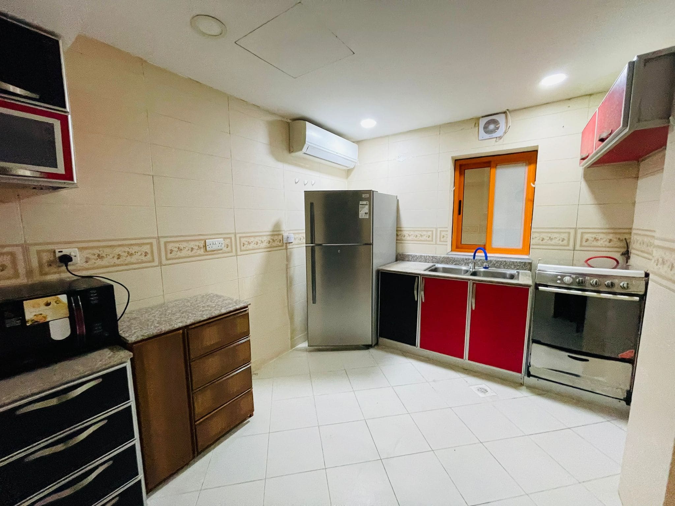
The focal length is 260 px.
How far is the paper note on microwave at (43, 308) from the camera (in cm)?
104.2
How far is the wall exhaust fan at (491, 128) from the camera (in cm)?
258.2
